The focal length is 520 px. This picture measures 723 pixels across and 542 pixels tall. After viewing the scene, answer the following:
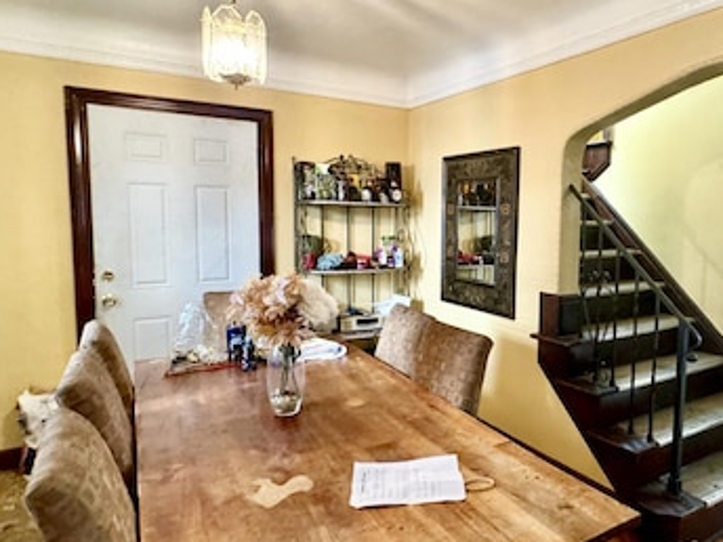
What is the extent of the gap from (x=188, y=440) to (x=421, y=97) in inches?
116

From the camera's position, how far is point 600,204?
352cm

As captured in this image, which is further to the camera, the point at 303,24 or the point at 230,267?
the point at 230,267

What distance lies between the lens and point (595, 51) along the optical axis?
236 cm

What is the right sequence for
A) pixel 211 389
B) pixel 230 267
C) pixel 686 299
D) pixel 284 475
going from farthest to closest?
pixel 230 267 → pixel 686 299 → pixel 211 389 → pixel 284 475

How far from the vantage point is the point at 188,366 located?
2447 millimetres

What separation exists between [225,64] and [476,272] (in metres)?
1.92

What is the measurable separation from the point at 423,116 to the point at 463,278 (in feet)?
4.23

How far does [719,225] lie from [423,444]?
251 centimetres

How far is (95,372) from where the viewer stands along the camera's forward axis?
184 centimetres

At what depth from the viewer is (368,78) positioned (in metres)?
3.84

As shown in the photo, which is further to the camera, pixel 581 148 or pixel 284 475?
pixel 581 148

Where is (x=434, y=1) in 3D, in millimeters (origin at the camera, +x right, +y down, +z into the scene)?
(375, -1315, 2497)

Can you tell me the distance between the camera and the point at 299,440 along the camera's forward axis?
1633mm

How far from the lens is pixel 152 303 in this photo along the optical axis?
140 inches

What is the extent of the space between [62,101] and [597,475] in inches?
138

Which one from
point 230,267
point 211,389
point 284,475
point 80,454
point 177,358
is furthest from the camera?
point 230,267

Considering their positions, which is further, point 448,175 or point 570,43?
point 448,175

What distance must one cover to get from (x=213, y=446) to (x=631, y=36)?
2.33 meters

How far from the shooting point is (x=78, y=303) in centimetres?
343

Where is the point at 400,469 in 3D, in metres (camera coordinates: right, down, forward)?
(0.12, 0.52, 1.38)

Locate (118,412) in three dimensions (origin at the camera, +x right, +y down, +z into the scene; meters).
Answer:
(-0.74, 0.46, 1.93)

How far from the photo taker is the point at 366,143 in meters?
3.97
